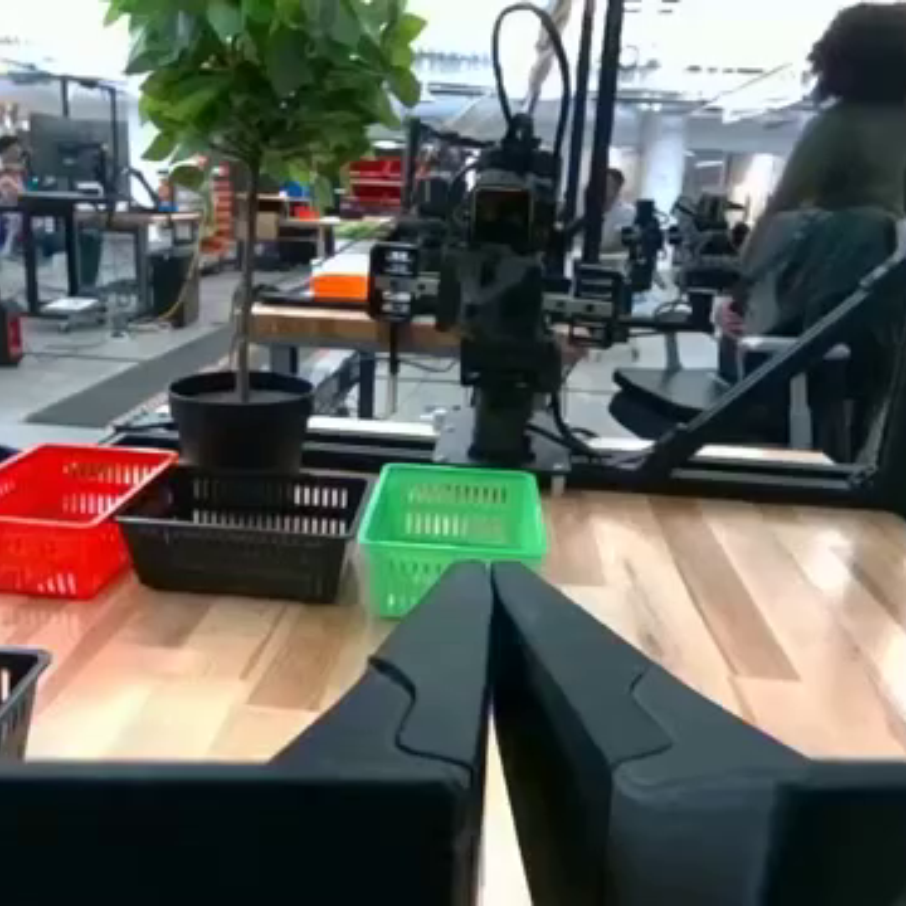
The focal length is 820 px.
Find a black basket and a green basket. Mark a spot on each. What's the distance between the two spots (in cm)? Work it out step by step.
Black basket: at (232, 532), depth ~ 52.7 cm
Green basket: at (451, 514), depth ~ 64.9 cm
Gap in the image plane ~ 14.5 cm
Depth gap = 64.9 - 52.7 = 12.2 cm
Straight-line distance = sqrt(gap in the image plane**2 + depth gap**2) = sqrt(14.5**2 + 12.2**2) = 18.9 cm
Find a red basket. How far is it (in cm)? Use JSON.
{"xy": [26, 532], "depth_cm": 51.0}
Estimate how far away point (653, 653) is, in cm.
50.7
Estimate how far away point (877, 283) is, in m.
0.730
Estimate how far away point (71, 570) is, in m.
0.523
